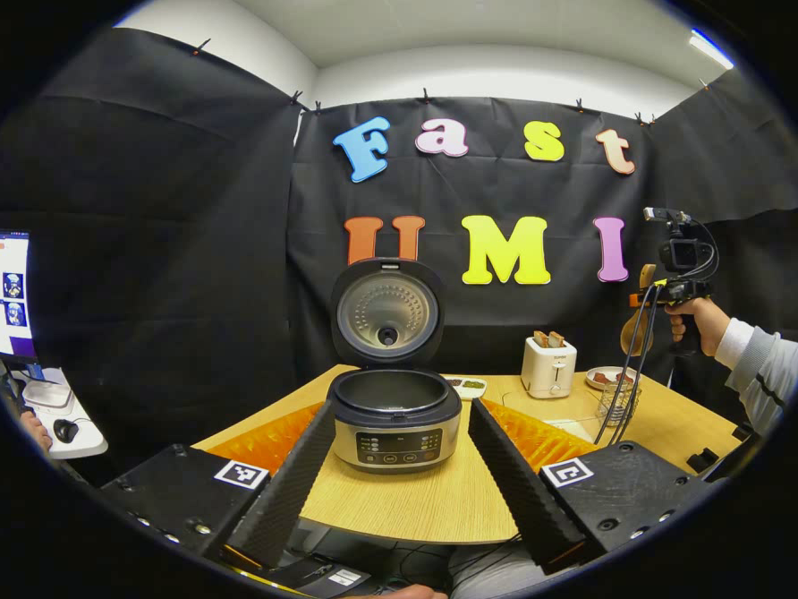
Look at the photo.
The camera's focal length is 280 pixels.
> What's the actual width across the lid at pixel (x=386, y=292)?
For the lid at pixel (x=386, y=292), the width is 209 millimeters.
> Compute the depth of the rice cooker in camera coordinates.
The camera is separated from the rice cooker by 396 millimeters.
